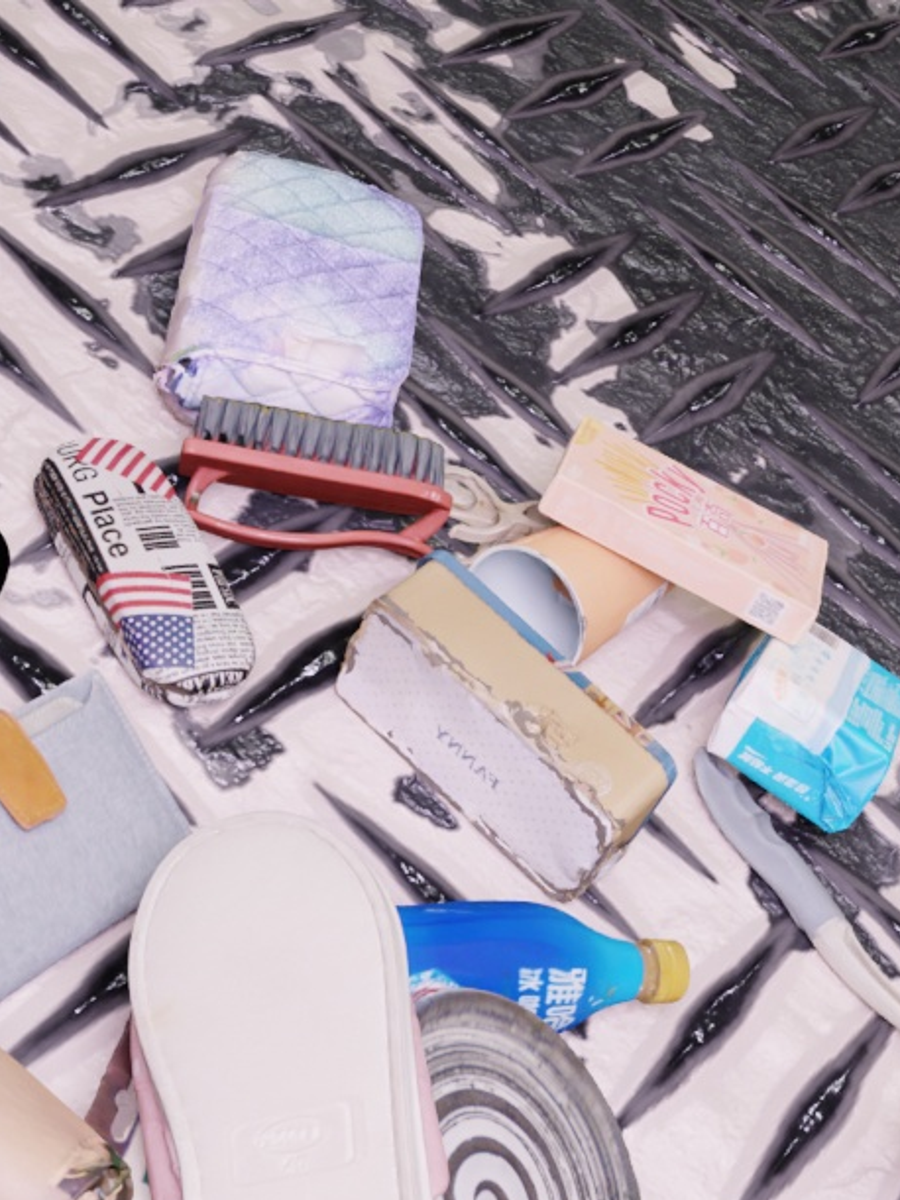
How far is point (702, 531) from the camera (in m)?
0.965
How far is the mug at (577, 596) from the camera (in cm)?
98.7
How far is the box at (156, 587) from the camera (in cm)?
89.3
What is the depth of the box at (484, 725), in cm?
88.5
